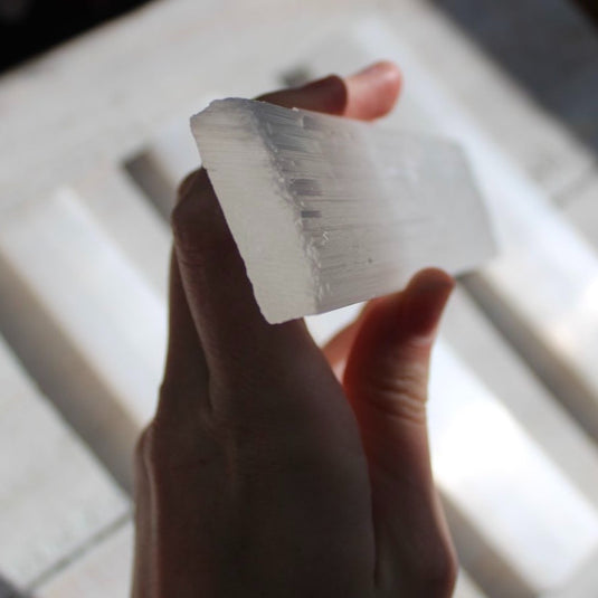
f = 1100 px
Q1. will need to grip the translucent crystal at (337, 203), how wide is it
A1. 4.1cm

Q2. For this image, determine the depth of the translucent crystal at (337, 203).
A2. 23.2cm

